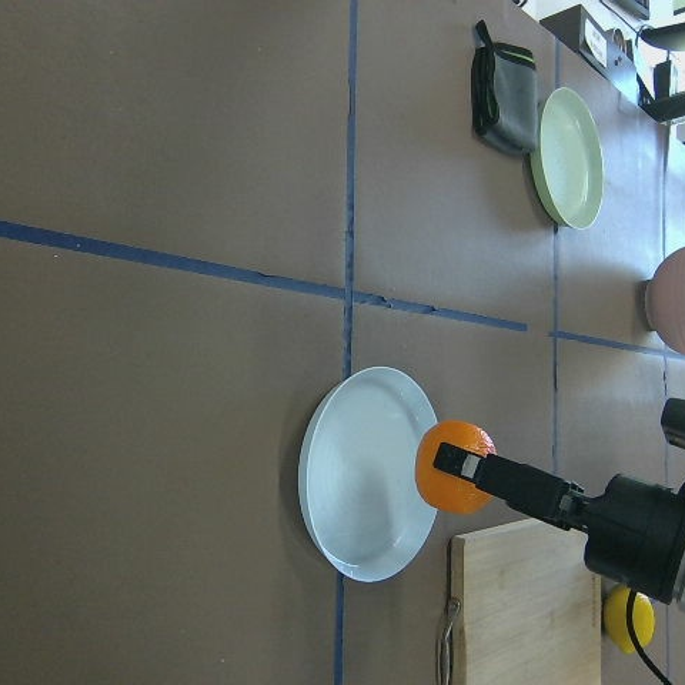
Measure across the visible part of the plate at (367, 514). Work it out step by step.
Actual size ≈ 18.2 cm
Opposite edges: (367, 370), (367, 581)
Apparent size = 581 - 370 = 211 px
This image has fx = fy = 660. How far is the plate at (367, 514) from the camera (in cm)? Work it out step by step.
Depth = focal length × actual size / apparent size = 660 × 18.2 / 211 = 56.9 cm
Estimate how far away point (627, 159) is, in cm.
105.1
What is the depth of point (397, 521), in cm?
62.1
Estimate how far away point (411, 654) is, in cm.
63.3
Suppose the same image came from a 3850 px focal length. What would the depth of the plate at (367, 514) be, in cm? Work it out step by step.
Depth = focal length × actual size / apparent size = 3850 × 18.2 / 211 = 332.1 cm
